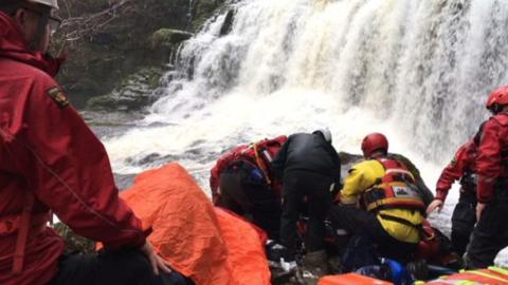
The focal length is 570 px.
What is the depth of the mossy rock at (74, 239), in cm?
435.9
